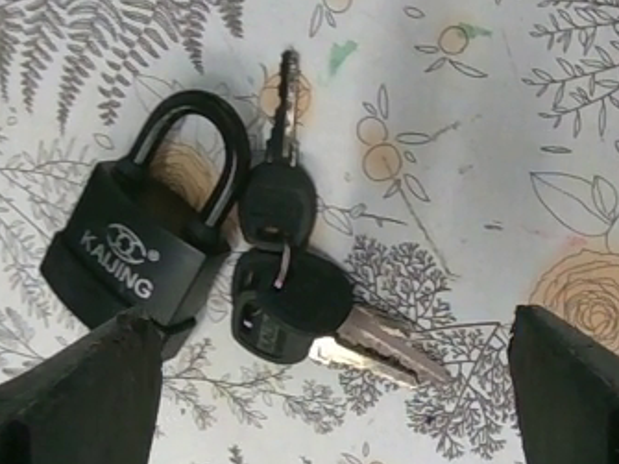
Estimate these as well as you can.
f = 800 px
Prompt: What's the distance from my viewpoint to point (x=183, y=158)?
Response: Approximately 27.7 cm.

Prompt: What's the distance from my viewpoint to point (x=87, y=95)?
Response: Approximately 29.2 cm.

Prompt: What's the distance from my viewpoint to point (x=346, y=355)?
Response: Approximately 25.5 cm.

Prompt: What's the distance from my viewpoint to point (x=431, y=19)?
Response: Approximately 22.8 cm.

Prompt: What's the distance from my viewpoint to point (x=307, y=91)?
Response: Approximately 25.1 cm.

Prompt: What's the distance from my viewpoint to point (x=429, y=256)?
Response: Approximately 24.1 cm.

